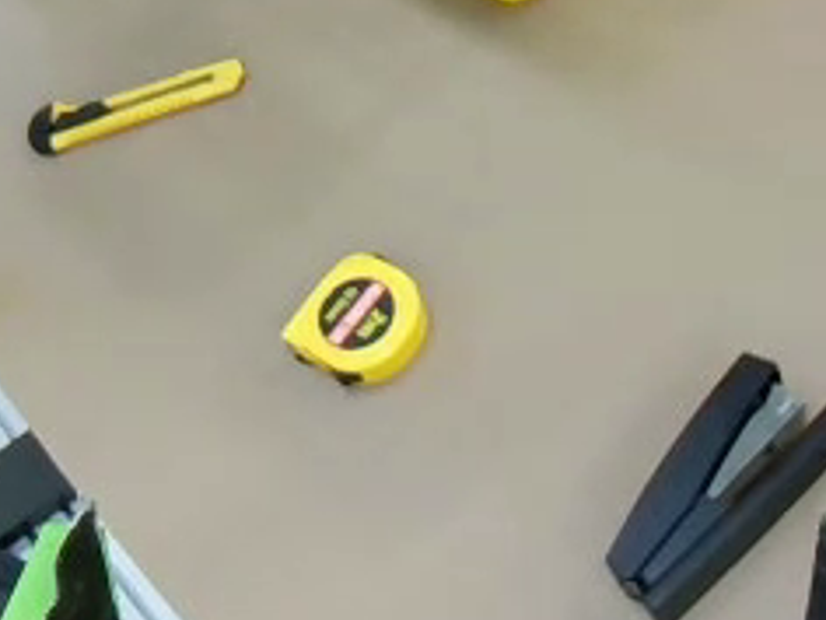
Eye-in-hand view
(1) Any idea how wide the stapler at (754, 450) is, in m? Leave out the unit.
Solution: 0.051
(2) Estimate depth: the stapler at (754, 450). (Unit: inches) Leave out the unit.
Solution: 20.1
